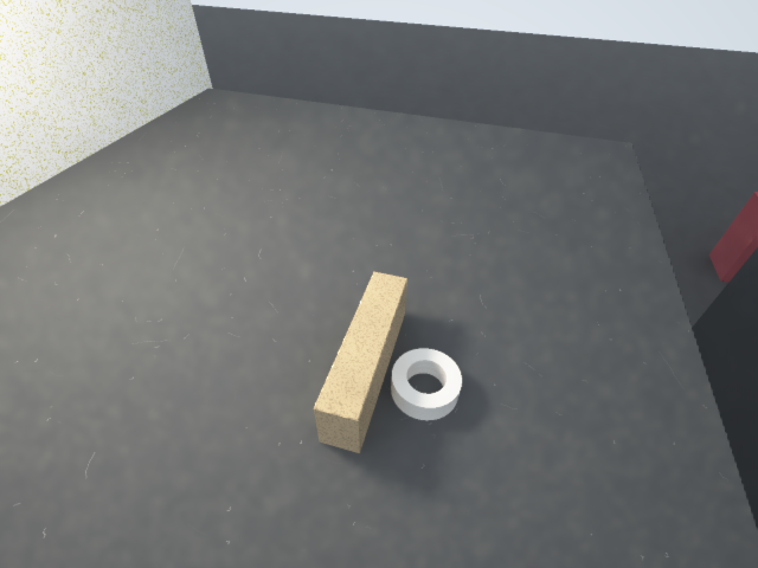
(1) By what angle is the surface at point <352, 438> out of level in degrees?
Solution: 90°
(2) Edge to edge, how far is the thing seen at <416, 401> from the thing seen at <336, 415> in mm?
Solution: 7 millimeters
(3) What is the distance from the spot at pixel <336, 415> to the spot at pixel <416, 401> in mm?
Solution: 69 millimeters
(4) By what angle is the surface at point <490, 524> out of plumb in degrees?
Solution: 90°
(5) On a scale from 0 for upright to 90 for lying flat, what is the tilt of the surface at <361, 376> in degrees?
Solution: 90°
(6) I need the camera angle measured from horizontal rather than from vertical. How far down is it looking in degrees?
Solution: 43°
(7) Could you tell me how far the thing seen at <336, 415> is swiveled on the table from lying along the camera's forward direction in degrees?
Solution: 15°
